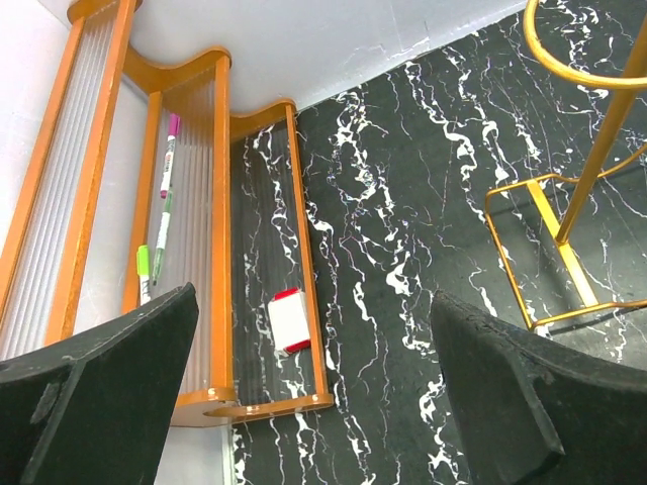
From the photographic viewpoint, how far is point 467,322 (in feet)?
0.36

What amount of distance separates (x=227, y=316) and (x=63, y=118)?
277mm

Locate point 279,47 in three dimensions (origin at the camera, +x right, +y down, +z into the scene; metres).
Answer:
(-0.056, -0.301, 0.601)

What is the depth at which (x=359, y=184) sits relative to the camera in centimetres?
57.4

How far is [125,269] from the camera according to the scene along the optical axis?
0.48 m

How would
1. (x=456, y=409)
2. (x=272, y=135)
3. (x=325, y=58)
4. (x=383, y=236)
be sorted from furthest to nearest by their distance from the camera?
(x=272, y=135) → (x=325, y=58) → (x=383, y=236) → (x=456, y=409)

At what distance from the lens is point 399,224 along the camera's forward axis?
20.68 inches

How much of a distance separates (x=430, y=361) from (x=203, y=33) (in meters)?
0.54

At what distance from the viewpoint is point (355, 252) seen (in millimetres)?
535

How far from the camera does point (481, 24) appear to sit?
599mm

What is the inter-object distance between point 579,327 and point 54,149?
0.57 metres

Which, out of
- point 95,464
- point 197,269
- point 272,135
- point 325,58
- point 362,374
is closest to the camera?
point 95,464

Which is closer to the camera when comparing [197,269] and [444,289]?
[197,269]

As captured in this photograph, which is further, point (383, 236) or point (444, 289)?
point (383, 236)

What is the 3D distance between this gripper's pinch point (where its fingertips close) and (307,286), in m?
0.36

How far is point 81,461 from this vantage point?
78 mm

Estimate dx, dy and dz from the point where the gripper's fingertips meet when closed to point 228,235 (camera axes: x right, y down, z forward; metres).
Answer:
(-0.093, -0.029, 0.282)

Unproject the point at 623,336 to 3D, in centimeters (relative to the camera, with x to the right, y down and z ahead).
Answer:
(30.1, 9.0, 38.4)

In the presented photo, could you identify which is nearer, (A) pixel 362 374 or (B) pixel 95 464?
(B) pixel 95 464

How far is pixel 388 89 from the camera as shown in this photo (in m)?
0.62

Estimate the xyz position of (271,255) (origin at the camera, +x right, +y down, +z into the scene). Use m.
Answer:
(-0.066, 0.015, 0.585)

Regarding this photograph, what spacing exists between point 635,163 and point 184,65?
60.2cm

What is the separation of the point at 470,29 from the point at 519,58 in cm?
9.8

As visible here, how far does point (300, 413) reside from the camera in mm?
480

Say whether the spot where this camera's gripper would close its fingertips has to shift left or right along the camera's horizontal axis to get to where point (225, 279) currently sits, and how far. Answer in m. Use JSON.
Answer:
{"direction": "left", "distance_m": 0.090}

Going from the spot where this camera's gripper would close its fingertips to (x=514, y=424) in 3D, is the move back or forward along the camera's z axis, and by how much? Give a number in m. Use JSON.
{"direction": "back", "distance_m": 0.065}

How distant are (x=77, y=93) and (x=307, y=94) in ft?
1.18
